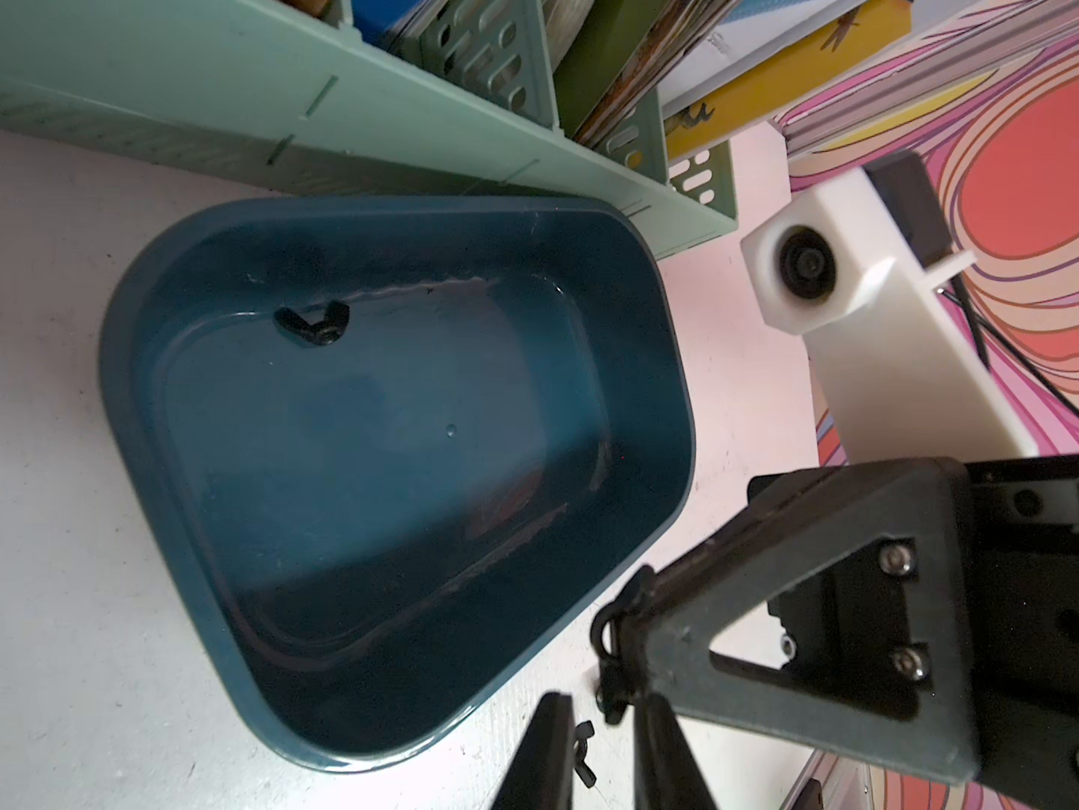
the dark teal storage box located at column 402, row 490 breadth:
161 millimetres
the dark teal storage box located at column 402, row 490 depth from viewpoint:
225 millimetres
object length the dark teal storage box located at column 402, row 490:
238 millimetres
